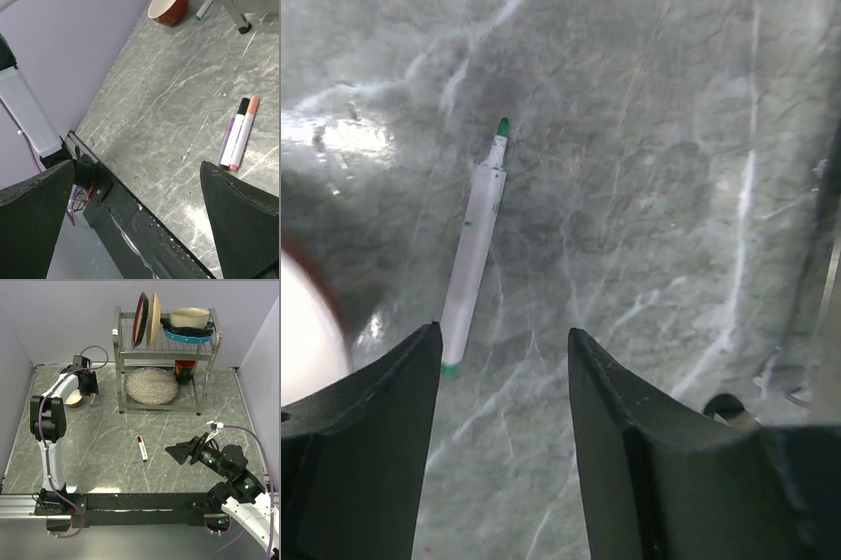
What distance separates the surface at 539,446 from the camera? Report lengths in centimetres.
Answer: Somewhere near 23.8 centimetres.
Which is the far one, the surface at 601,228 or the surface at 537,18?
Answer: Farther: the surface at 601,228
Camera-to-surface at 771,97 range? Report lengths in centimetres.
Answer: The surface at 771,97 sits about 21.5 centimetres away.
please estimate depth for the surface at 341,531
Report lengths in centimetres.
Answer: The surface at 341,531 sits about 6.9 centimetres away.
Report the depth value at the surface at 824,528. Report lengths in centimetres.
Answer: Around 3.1 centimetres.
